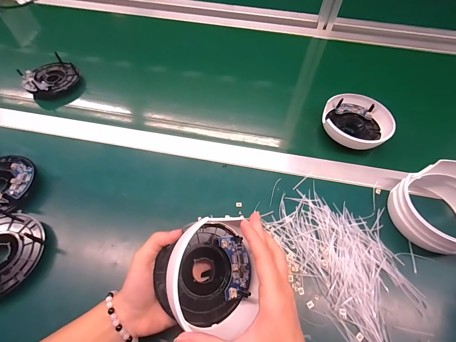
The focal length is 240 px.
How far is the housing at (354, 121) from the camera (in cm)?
42.8
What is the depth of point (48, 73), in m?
0.459
